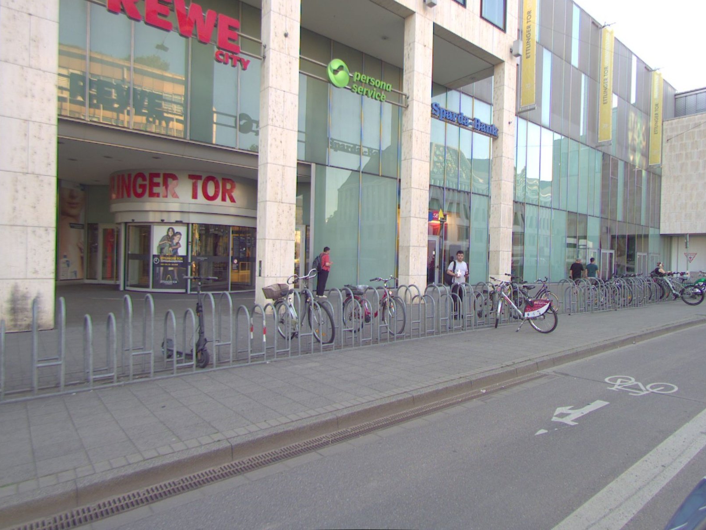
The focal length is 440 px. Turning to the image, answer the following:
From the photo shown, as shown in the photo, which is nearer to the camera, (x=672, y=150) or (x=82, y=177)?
(x=82, y=177)

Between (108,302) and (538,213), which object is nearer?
(108,302)

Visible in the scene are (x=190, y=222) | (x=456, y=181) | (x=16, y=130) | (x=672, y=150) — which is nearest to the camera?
(x=16, y=130)

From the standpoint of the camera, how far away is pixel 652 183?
127 feet

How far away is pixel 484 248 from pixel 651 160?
961 inches

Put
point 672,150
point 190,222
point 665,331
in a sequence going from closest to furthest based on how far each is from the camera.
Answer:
point 665,331
point 190,222
point 672,150

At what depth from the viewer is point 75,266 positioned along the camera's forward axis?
19.1 meters

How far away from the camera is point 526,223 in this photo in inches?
953

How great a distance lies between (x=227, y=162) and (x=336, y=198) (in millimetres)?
4055

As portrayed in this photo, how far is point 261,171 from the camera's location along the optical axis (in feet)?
36.4

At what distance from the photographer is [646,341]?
8349 mm

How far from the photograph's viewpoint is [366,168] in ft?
56.0

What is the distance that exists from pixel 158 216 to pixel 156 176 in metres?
1.31

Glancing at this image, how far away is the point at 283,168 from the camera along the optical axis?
11138mm

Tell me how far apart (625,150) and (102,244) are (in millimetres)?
35082

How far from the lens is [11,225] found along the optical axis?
789cm

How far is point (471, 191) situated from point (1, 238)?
1825cm

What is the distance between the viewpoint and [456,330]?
9193mm

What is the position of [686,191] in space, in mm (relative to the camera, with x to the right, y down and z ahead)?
(28737, -6087, 36829)

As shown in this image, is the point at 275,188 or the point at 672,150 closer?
the point at 275,188

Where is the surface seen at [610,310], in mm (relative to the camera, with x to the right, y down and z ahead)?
(7701, 1306, 12854)

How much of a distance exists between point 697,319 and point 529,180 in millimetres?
14635

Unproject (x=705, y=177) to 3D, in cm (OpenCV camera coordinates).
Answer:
(2953, -704, 3574)
